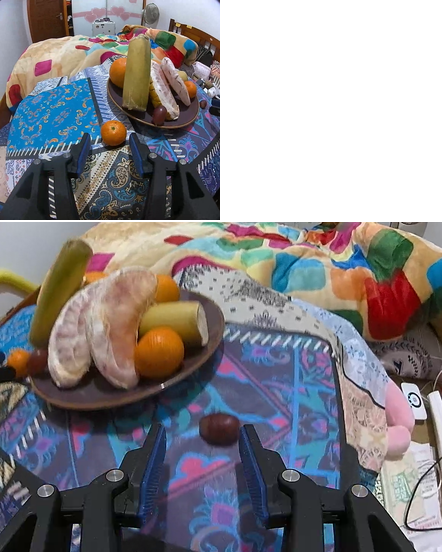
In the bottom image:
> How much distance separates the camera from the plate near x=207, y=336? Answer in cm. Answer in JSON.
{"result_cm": 19.5}
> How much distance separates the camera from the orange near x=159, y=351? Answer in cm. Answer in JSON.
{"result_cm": 15.4}
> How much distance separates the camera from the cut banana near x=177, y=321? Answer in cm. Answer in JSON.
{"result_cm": 17.3}
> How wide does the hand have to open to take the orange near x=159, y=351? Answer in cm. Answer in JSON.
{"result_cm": 3.5}
